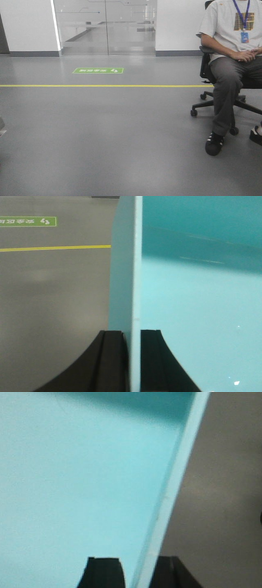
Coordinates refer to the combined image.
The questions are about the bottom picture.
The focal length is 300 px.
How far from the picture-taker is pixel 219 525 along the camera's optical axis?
53.73 inches

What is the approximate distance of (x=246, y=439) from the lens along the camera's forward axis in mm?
1662

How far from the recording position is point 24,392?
0.716 ft

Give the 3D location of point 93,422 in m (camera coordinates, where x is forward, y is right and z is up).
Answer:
(0.209, -0.026, 0.047)

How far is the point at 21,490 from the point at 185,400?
13.1cm

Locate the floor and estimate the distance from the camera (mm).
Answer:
(245, 524), 1354 mm

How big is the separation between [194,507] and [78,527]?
1285 millimetres

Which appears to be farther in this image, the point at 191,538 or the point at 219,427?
the point at 219,427

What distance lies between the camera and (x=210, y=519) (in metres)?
1.39

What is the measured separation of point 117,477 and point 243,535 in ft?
4.08

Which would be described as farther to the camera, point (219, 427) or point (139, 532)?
point (219, 427)

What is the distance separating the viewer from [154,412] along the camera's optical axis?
20.6cm

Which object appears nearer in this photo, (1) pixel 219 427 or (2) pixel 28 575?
(2) pixel 28 575

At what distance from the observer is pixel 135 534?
0.20 metres

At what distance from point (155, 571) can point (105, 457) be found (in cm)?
11.9

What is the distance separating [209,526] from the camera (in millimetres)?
1368

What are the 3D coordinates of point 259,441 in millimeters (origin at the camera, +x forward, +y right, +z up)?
(1638, 705, 263)

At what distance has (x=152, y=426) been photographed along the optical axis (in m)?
0.21
